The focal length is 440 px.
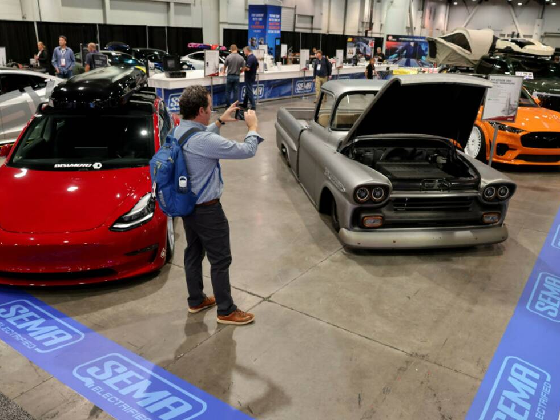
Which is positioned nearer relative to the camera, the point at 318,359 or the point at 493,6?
the point at 318,359

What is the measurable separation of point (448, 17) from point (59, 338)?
53587 mm

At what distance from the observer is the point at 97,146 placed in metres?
4.49

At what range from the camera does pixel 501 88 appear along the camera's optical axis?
227 inches

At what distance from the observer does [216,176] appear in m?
2.91

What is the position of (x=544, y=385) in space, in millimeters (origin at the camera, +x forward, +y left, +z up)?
(2729, -1668, -1106)

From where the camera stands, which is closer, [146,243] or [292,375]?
[292,375]

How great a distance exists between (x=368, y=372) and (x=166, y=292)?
180 cm

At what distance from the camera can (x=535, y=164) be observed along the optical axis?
24.4ft

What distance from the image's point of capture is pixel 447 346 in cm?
310

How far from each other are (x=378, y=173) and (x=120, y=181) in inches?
93.2

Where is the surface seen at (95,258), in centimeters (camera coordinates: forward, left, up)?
(344, 141, -37)

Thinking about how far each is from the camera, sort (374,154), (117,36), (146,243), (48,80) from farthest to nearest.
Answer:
(117,36), (48,80), (374,154), (146,243)

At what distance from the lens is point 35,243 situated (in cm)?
332

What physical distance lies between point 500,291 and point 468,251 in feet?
2.68

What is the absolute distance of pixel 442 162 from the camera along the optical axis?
4.94 meters

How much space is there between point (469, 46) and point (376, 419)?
12.9 metres

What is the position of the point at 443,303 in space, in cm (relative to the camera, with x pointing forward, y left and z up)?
(364, -136, -78)

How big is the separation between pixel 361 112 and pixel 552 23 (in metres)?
48.0

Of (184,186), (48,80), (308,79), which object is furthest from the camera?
(308,79)

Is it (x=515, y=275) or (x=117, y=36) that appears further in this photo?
(x=117, y=36)

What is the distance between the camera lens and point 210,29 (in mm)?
26006

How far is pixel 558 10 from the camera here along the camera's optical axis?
41.8 meters
